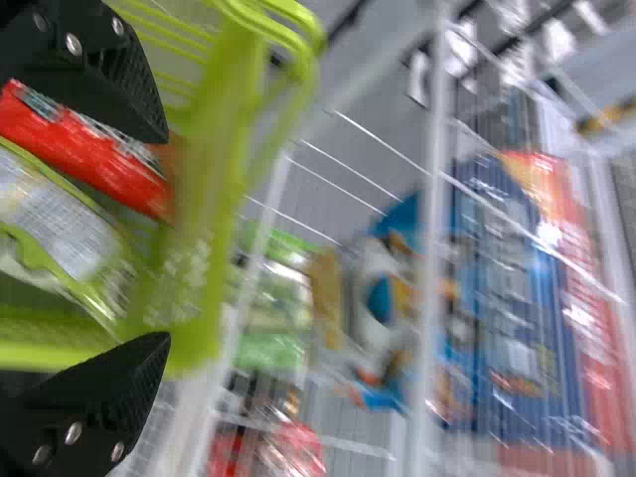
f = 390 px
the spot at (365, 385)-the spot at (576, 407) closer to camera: the spot at (576, 407)
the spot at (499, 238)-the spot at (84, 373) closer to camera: the spot at (84, 373)
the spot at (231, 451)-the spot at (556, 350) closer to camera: the spot at (556, 350)
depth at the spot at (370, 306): 40 centimeters
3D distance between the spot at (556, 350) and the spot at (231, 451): 45 centimeters
